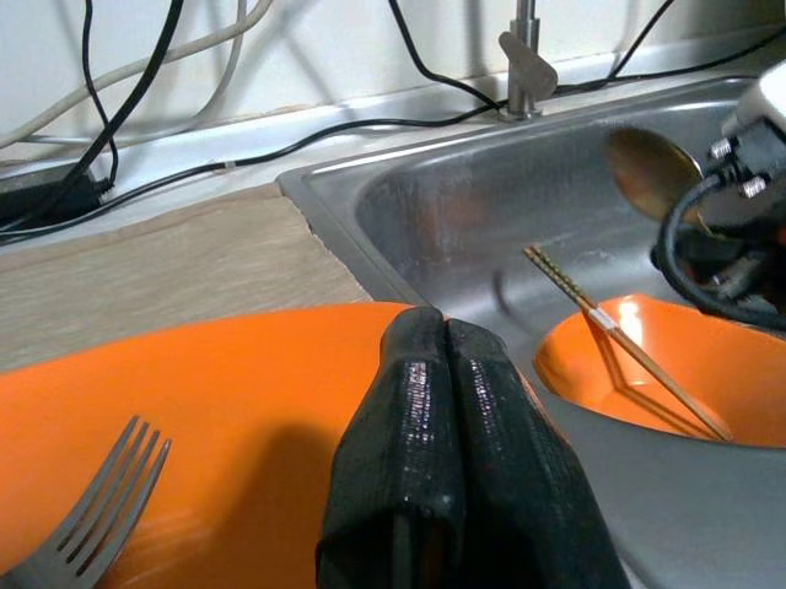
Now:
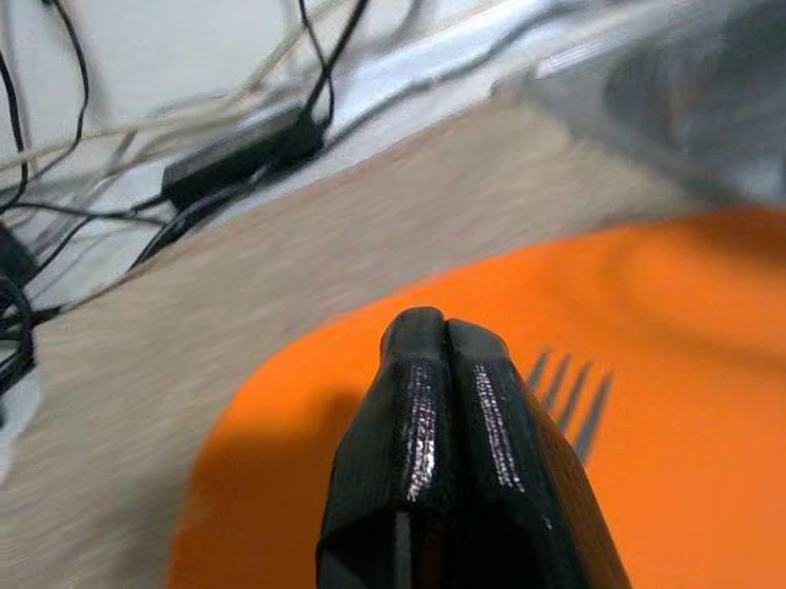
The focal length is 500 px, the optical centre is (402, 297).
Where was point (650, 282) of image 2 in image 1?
[293, 361]
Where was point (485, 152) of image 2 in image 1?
[237, 234]
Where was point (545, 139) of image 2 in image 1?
[290, 229]
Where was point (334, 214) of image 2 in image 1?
[72, 274]
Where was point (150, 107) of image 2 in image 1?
out of view
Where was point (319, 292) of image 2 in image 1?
[11, 352]
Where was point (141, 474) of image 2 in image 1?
out of view
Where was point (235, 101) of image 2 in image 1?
[4, 147]
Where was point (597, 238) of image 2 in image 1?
[273, 319]
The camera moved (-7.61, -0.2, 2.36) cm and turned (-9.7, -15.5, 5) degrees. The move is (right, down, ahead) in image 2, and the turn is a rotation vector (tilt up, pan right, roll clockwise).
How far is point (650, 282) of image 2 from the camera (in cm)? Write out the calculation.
In image 1: (293, 361)
Lens distortion: small
With the camera's turn undone = (293, 361) rotated by (9.7, 15.5, -5) degrees = (433, 278)
Parallax in x = 433 − 650 = -217 px
Pixels from centre = 433 − 402 = 31 px
Depth = (focal length × move right − pixels from centre × move ahead) ÷ parallax = (500 × (-7.61) − 31 × 2.36) ÷ (-217) = (-3805 − 73.16) ÷ (-217) = -3878.16 ÷ (-217) = 17.9 cm
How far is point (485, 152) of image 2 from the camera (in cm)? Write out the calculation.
In image 1: (237, 234)
Lens distortion: small
With the camera's turn undone = (237, 234) rotated by (9.7, 15.5, -5) degrees = (367, 159)
Parallax in x = 367 − 485 = -118 px
Pixels from centre = 367 − 402 = -35 px
Depth = (focal length × move right − pixels from centre × move ahead) ÷ parallax = (500 × (-7.61) − (-35) × 2.36) ÷ (-118) = (-3805 − (-82.6)) ÷ (-118) = -3722.4 ÷ (-118) = 31.5 cm
